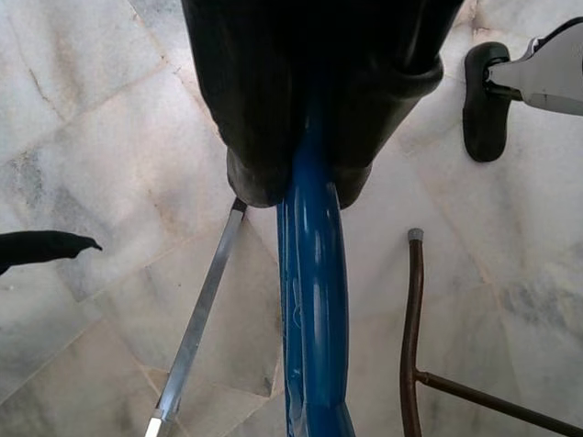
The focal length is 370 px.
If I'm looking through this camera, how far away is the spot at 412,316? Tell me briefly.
Approximately 515mm.
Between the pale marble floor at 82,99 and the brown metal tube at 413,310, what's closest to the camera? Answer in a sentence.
The brown metal tube sits closer.
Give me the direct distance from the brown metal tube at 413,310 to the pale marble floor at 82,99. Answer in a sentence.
I get 616mm.
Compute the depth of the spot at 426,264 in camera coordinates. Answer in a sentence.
It's 624mm away.
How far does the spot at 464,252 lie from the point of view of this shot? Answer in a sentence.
The camera is 624mm from the spot at 464,252.
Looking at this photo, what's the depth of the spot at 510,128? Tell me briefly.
Close to 613mm.
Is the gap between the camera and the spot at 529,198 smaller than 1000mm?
Yes
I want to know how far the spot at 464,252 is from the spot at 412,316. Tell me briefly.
approx 183mm
